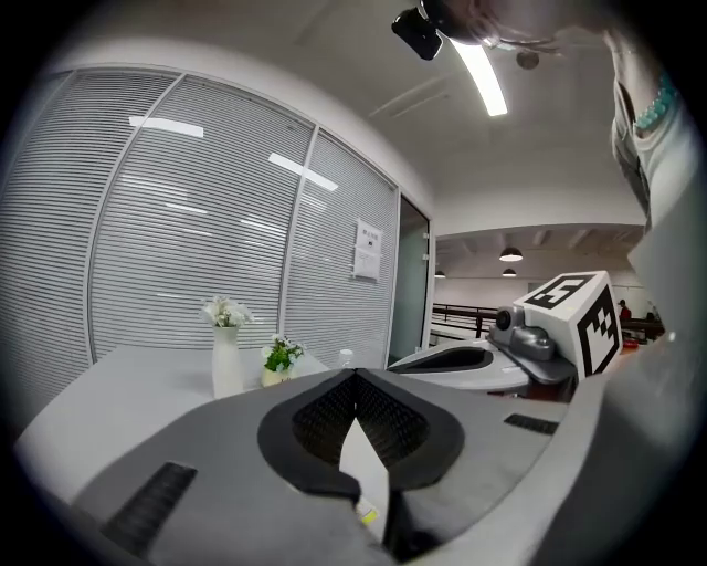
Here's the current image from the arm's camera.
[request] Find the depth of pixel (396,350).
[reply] 246.1 cm
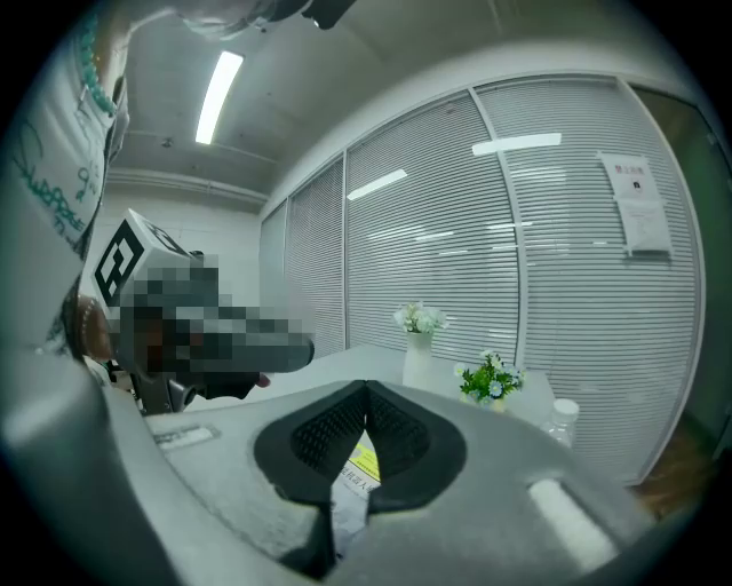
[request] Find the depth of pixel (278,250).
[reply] 219.1 cm
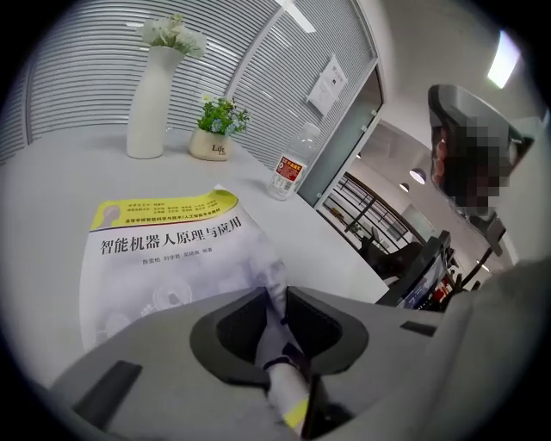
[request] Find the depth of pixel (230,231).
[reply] 15.1 cm
